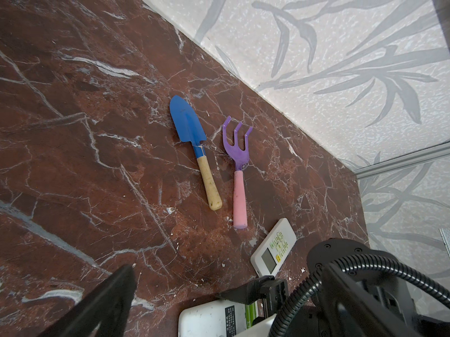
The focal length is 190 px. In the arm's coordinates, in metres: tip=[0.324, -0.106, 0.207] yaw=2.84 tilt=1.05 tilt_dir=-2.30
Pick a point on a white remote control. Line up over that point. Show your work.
White remote control: pixel (271, 253)
Going straight down, the gripper lands at: (132, 269)
Gap right in the picture: about 0.235 m
Gap up in the picture: about 0.022 m
Picture right, in the arm's axes = (cos(yaw), sin(yaw)) = (cos(2.84), sin(2.84)) = (-0.955, 0.297)
Picture up, in the arm's axes = (-sin(yaw), cos(yaw)) = (-0.297, -0.955)
Move = gap right * picture right + gap up * picture up = 0.235 * (-0.955, 0.297) + 0.022 * (-0.297, -0.955) = (-0.231, 0.049) m
New position = tip + move = (0.324, -0.106) + (-0.231, 0.049) = (0.093, -0.057) m
Length of the move = sqrt((-0.231)^2 + 0.049^2) = 0.236 m
Lined up before moving (within 0.02 m)? 0.236 >= 0.02, so no
